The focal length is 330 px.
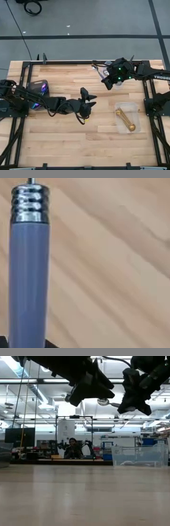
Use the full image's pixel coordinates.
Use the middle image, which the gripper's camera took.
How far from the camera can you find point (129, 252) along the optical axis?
322mm

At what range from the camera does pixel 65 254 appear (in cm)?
33.1

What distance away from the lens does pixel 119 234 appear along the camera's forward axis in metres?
0.331

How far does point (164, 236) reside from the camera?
0.323 metres

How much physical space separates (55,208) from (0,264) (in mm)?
82

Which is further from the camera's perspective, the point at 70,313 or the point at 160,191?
the point at 160,191

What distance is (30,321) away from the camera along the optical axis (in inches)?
3.42

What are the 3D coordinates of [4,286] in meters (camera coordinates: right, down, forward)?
(-0.081, 0.024, 0.327)

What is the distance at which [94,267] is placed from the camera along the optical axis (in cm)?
32.1

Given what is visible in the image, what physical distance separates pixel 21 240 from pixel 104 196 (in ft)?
0.901

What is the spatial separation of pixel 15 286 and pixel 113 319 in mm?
216

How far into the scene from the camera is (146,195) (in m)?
0.344

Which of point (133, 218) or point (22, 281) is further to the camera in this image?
point (133, 218)

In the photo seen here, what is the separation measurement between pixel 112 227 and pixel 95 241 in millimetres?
21

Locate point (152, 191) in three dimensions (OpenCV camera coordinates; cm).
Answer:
(6.0, -6.6, 34.6)

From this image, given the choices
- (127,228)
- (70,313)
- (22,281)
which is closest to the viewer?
(22,281)

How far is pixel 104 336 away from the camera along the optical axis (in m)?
0.290
